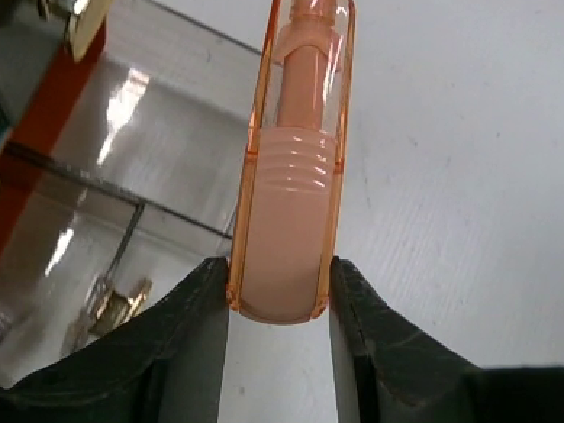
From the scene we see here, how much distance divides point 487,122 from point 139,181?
0.206 meters

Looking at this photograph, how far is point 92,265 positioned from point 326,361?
0.121 metres

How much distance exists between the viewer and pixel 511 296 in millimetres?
318

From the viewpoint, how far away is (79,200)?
0.262m

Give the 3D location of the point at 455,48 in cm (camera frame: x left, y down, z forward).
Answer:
(-10.6, -9.9, 34.1)

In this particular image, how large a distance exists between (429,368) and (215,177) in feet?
0.716

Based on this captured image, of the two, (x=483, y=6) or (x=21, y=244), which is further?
(x=483, y=6)

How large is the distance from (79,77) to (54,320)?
11.3 centimetres

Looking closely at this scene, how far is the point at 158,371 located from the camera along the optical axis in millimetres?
77

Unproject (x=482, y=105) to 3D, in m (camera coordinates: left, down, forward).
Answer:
(-0.121, -0.064, 0.339)

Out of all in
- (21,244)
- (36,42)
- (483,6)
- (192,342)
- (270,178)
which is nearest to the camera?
(192,342)

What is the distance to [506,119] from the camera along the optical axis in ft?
1.120

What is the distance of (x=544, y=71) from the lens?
0.358m

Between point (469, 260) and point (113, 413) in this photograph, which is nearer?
point (113, 413)

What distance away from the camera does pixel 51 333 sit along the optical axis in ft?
0.817

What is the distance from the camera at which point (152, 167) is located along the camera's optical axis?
0.905 feet

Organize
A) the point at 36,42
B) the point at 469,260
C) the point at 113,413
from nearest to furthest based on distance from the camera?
the point at 113,413
the point at 36,42
the point at 469,260

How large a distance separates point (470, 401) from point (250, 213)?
0.101 metres

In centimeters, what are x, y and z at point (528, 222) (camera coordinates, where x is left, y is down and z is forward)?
(-14.6, 0.6, 33.1)

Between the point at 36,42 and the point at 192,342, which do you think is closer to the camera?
the point at 192,342

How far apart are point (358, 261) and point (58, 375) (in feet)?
0.762

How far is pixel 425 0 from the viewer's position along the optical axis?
1.122ft

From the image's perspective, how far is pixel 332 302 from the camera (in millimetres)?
117
